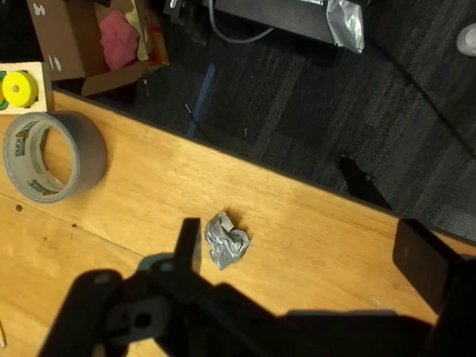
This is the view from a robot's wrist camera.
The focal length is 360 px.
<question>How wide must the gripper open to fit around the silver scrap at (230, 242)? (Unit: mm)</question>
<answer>My estimate is 48 millimetres.</answer>
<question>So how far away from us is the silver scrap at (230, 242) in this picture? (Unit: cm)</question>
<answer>The silver scrap at (230, 242) sits about 36.4 centimetres away.</answer>
